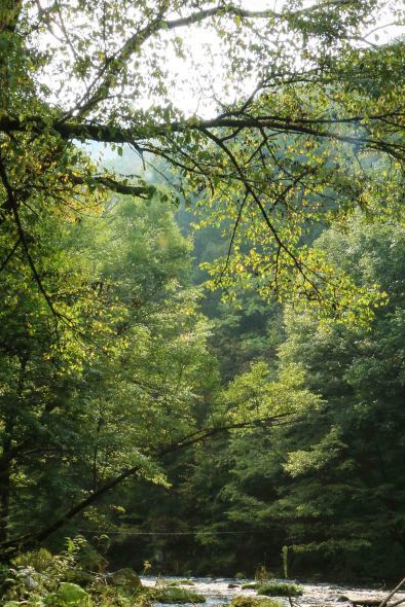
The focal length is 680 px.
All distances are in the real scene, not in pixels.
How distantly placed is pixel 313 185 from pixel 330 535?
27.0 meters

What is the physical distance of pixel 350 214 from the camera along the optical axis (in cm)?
967

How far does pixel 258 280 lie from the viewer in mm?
10454

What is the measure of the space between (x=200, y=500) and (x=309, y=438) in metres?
8.81

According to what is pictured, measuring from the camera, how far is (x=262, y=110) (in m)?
9.34

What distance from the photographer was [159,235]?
38.8m

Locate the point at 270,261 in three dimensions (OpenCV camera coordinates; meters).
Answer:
(0.99, -0.59, 10.02)

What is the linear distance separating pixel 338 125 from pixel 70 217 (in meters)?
4.26

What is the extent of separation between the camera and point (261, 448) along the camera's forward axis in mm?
37624

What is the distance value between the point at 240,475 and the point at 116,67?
32744mm

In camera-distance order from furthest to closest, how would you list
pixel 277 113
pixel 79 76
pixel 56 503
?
pixel 56 503
pixel 277 113
pixel 79 76

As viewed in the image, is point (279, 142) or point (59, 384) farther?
point (59, 384)

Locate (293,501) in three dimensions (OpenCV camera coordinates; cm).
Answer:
(461, 1003, 3400)

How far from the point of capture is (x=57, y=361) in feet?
45.2

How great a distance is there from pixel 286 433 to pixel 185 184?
97.1 ft

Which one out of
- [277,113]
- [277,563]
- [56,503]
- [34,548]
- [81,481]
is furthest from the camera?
[277,563]

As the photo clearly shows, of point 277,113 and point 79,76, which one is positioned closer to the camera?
point 79,76

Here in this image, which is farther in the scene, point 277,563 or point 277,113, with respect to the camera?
point 277,563

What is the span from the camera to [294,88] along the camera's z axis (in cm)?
921

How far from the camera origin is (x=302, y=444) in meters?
35.4

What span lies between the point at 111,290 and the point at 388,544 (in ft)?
63.2

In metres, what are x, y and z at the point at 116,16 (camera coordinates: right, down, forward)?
(-0.97, -3.20, 7.98)

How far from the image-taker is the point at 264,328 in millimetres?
57869
